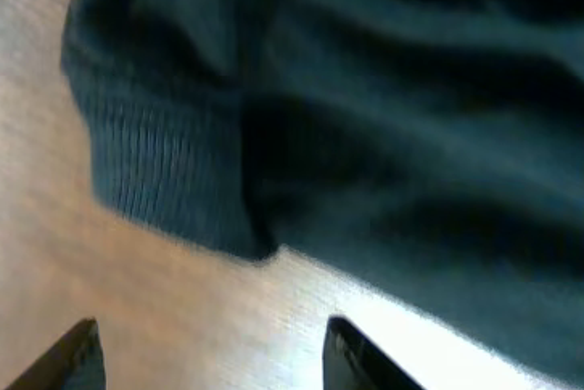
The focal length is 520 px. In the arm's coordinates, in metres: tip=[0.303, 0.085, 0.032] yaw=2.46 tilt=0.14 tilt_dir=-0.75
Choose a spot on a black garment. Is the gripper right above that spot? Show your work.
Black garment: pixel (396, 60)
Where the gripper would land: (236, 233)
Error right in the picture ≈ 0.032 m
Error up in the picture ≈ 0.044 m
Picture right, in the arm's axes = (cos(yaw), sin(yaw)) = (cos(2.46), sin(2.46)) = (-0.777, 0.630)
Picture up, in the arm's axes = (-sin(yaw), cos(yaw)) = (-0.630, -0.777)
Move = error right * picture right + error up * picture up = 0.032 * (-0.777, 0.630) + 0.044 * (-0.630, -0.777) = (-0.053, -0.014) m
New position = tip + move = (0.303, 0.085) + (-0.053, -0.014) = (0.250, 0.071) m
Length of the move = sqrt((-0.053)^2 + (-0.014)^2) = 0.055 m
Lined up (within 0.02 m)? 0.055 >= 0.02, so no
